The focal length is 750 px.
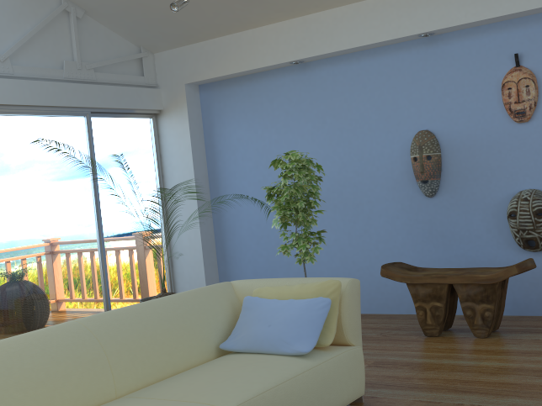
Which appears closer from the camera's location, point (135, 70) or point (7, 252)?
point (7, 252)

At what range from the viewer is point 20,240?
5868 millimetres

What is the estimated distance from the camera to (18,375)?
115 inches

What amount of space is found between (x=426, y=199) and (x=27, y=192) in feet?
10.4

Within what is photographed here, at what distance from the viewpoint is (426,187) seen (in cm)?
584

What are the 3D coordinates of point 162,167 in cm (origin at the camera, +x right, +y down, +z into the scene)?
(-106, -34, 726)

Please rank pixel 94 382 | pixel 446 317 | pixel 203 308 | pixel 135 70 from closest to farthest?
1. pixel 94 382
2. pixel 203 308
3. pixel 446 317
4. pixel 135 70

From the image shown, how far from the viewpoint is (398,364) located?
15.0 feet

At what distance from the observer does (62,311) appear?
242 inches

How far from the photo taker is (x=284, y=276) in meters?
6.78

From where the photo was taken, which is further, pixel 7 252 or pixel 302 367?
pixel 7 252

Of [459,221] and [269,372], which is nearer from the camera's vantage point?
[269,372]

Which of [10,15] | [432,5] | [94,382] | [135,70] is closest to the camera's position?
[94,382]

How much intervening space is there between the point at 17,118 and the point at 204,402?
3.71 m

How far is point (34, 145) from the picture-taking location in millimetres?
6035

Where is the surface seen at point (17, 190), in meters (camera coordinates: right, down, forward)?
(-1.98, -0.10, 5.87)

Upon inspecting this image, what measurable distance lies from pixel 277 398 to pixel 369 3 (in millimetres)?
3697

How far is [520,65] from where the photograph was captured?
17.8ft

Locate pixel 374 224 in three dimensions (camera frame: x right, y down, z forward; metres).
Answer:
(0.86, 0.17, 6.21)

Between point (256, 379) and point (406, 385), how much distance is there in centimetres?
124

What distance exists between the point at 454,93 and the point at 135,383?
11.6 ft

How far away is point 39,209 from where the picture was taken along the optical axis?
19.8 feet

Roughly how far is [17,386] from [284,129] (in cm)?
414
